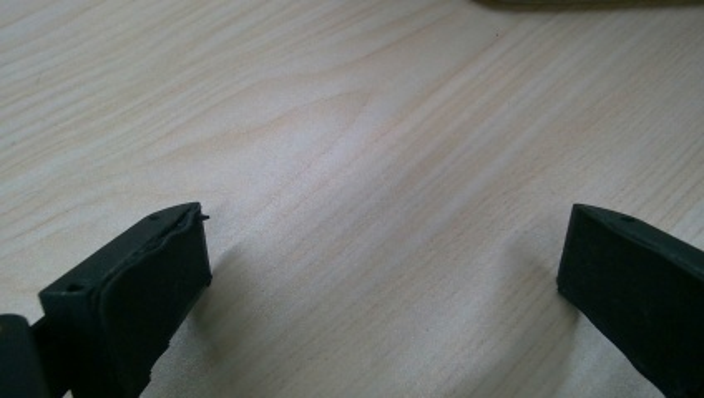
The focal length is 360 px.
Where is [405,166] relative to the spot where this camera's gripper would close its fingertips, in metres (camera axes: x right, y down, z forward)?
(0.007, -0.018, 0.001)

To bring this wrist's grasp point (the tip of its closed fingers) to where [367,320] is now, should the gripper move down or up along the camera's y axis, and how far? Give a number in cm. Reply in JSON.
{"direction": "down", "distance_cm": 2.5}

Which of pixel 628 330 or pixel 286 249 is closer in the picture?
pixel 628 330

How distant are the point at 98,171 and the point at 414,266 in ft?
0.336

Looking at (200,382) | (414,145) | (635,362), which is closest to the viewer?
(635,362)

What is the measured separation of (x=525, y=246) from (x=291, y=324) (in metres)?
0.069

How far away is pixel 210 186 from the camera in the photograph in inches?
4.38

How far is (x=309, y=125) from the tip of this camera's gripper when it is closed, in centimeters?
4.1

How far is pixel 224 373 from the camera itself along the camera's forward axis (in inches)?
3.53

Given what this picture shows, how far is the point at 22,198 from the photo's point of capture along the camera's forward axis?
0.109m

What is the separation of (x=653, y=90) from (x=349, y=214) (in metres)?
0.118

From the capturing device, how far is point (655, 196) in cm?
11.0

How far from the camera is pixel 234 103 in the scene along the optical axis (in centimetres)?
12.5

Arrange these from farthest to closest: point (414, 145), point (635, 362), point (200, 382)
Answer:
point (414, 145), point (200, 382), point (635, 362)

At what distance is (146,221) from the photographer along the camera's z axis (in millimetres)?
76

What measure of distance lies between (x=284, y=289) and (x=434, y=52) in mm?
101

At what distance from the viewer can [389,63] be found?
132mm

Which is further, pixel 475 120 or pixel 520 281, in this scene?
pixel 475 120

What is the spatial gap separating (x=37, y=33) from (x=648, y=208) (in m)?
0.224

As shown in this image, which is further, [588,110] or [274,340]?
[588,110]

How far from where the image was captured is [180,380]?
0.292 feet

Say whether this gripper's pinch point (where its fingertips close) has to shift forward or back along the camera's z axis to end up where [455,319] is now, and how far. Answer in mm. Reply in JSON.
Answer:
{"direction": "back", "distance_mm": 18}

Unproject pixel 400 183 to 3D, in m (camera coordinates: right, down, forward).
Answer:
(0.015, -0.005, 0.112)

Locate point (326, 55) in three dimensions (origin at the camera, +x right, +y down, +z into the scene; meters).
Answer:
(-0.010, -0.054, 0.134)

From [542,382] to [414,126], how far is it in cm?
8.1

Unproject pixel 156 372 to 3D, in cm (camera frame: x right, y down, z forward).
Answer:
(-4.9, 4.3, 9.0)

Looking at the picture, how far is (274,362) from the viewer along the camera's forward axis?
91mm
